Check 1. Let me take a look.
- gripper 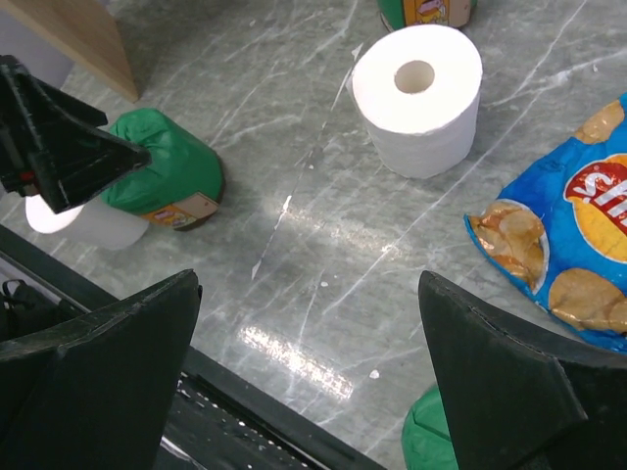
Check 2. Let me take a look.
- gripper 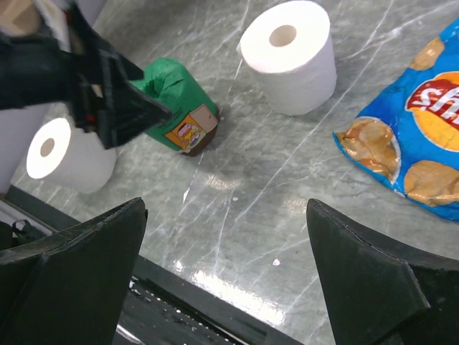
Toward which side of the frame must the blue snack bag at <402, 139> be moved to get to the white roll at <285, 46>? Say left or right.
left
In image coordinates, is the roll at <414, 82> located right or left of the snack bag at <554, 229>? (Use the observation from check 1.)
left
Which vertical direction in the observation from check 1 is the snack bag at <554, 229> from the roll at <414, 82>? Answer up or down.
down
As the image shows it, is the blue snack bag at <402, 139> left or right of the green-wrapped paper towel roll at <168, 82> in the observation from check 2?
right
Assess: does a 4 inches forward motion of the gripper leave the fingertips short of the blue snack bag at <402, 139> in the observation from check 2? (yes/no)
yes
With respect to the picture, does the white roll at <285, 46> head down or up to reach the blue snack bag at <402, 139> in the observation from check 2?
down
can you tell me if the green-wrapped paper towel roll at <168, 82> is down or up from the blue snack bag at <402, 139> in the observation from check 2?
up
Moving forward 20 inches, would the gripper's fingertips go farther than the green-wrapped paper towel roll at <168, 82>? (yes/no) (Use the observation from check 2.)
yes
